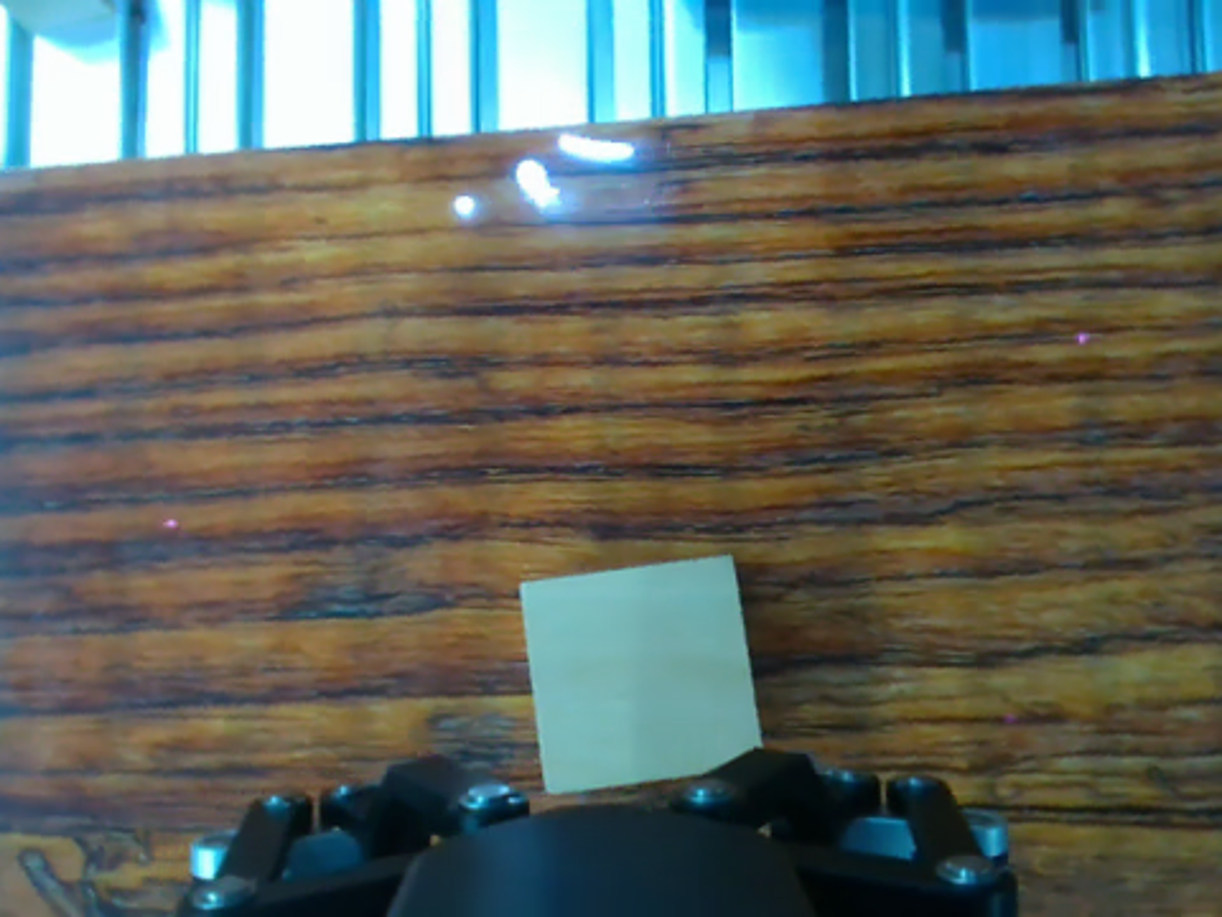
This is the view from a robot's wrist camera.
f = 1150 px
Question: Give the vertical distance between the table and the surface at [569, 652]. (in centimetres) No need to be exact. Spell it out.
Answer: six centimetres

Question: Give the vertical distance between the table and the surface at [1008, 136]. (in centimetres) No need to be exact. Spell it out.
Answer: zero centimetres

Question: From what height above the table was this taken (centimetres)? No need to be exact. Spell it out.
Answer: thirty-eight centimetres

